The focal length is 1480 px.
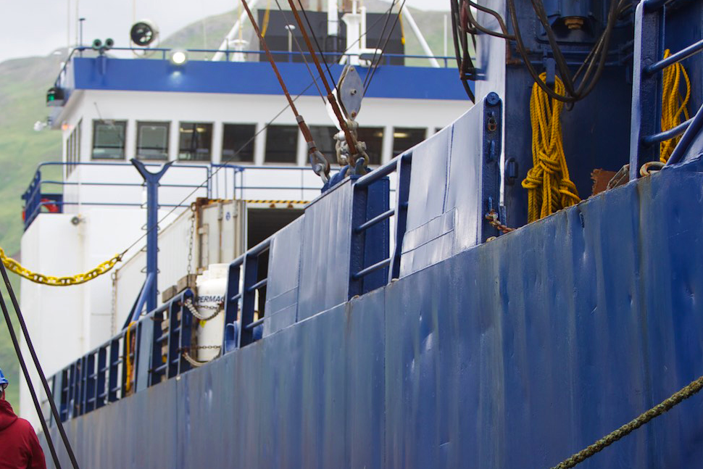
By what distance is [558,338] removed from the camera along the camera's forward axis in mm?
6536

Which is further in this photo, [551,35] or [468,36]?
[468,36]

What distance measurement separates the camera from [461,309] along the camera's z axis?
7.63m

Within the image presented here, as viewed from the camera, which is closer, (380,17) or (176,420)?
(176,420)

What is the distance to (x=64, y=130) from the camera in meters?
26.3

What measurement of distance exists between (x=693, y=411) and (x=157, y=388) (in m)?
10.9

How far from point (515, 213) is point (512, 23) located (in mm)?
1066

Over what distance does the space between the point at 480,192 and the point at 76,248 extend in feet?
56.2

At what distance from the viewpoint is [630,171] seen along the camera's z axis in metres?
6.33

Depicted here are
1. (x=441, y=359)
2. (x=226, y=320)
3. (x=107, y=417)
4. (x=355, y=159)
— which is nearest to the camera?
(x=441, y=359)

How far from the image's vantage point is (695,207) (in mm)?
5538

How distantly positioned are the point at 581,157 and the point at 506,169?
58 centimetres

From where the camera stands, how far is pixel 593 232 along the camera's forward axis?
6.28 metres

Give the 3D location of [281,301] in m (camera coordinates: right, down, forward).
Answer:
(-0.55, 0.53, 11.64)

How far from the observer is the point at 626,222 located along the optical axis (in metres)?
6.01

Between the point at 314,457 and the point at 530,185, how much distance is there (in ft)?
10.3

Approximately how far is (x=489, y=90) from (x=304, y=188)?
47.1 ft

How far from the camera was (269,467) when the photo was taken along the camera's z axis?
11.2 metres

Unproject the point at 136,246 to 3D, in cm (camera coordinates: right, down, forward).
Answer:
(-333, 18, 2279)

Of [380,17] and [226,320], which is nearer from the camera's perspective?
[226,320]

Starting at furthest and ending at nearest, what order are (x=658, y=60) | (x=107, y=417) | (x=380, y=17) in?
1. (x=380, y=17)
2. (x=107, y=417)
3. (x=658, y=60)

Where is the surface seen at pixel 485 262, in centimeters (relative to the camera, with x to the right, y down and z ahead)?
(66, 14, 739)

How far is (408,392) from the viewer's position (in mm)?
8319
